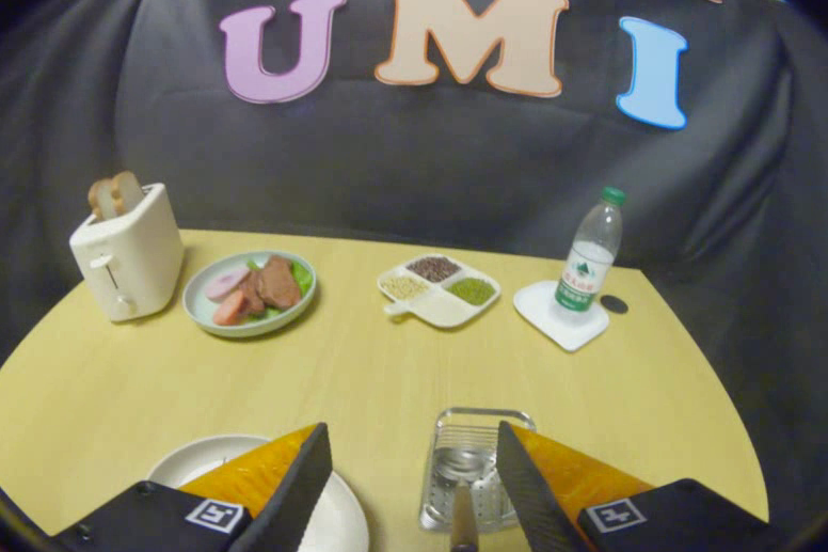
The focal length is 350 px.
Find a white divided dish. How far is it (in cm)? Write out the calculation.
Position in the image: (441, 293)
Endpoints: (381, 275), (491, 305)
Span in pixels = √((491 - 381)² + (305 - 275)²) = 114 px
Physical span ≈ 18.1 cm
Depth = focal length · physical span / span in pixels = 350 · 18.1 / 114 = 55.6 cm
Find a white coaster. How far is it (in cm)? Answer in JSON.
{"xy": [558, 317], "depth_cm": 49.1}
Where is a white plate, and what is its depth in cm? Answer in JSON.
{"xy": [333, 546], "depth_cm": 20.4}
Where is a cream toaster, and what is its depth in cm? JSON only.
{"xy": [129, 254], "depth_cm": 35.5}
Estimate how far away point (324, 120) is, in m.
0.600
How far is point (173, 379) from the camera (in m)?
0.343
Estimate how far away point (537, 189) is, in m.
0.656
